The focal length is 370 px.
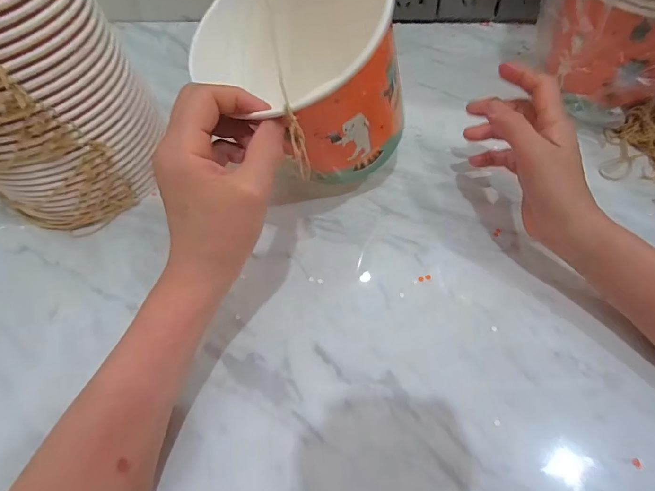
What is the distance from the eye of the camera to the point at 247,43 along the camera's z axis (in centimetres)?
34.1

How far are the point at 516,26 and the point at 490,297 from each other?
0.449 metres

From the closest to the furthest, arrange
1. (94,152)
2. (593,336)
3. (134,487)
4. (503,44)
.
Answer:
(134,487)
(593,336)
(94,152)
(503,44)

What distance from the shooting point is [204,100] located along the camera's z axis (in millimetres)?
229

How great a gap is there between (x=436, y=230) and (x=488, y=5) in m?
0.388

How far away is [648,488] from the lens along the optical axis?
0.812ft

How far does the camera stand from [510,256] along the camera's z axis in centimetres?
34.6

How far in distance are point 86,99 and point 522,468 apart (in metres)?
0.440

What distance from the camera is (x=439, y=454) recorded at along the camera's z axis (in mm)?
272

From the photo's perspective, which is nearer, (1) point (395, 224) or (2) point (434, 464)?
(2) point (434, 464)

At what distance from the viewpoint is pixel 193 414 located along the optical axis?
29.9cm

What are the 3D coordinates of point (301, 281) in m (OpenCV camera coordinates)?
(-0.022, 0.032, 0.345)

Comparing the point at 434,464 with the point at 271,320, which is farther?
the point at 271,320

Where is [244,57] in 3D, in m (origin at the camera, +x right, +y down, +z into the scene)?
(-0.076, -0.176, 0.347)

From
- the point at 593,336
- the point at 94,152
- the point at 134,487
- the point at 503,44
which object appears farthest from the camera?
the point at 503,44

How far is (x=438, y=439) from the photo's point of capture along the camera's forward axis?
10.87 inches

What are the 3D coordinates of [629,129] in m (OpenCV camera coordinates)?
(0.348, -0.133, 0.395)

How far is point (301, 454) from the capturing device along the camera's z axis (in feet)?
0.912

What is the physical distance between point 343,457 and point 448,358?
11.0cm

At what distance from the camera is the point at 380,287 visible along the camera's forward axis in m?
0.337

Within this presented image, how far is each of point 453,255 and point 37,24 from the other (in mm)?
372

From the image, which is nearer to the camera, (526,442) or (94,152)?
(526,442)

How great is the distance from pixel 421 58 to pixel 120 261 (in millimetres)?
444
